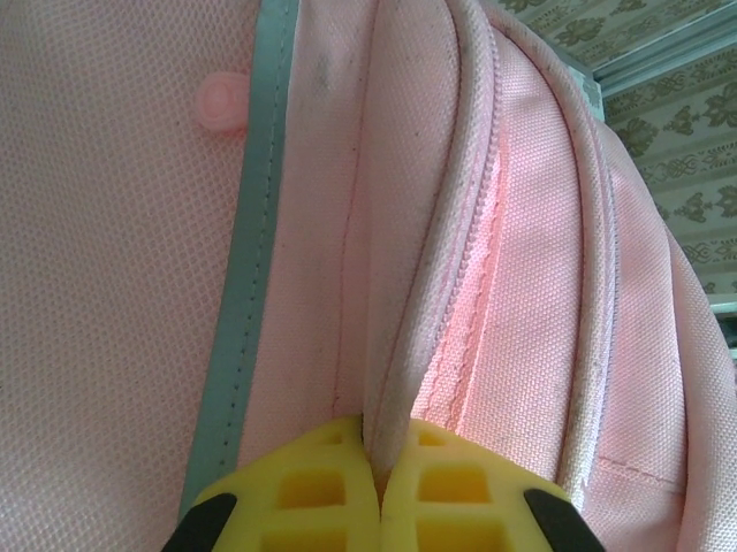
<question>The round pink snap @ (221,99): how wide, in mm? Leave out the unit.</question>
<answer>11</answer>
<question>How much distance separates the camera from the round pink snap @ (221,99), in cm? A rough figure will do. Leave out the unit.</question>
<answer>10</answer>
